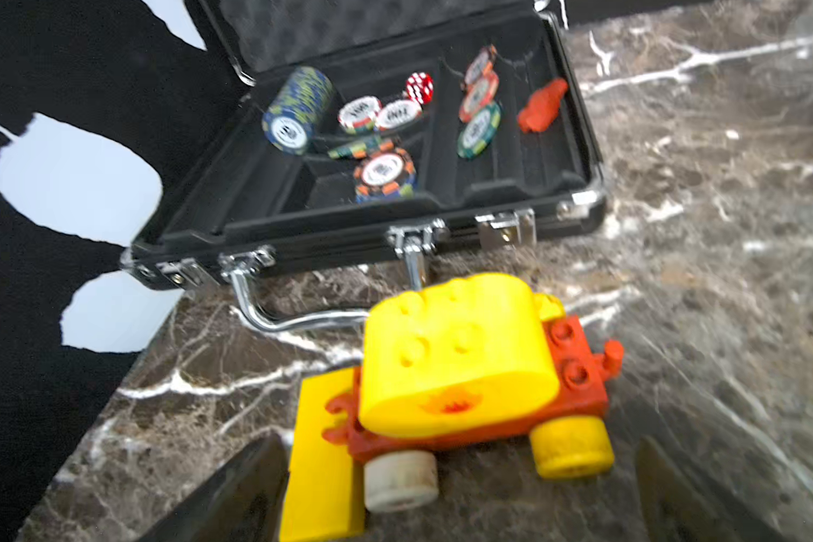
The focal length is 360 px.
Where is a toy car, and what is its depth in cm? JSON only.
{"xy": [479, 367], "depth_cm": 10.2}
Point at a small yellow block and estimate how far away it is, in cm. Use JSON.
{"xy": [324, 510], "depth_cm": 13.4}
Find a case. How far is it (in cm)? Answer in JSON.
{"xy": [371, 7], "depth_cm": 31.6}
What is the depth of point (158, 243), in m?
0.244
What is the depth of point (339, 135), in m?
0.309
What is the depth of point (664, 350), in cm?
15.3
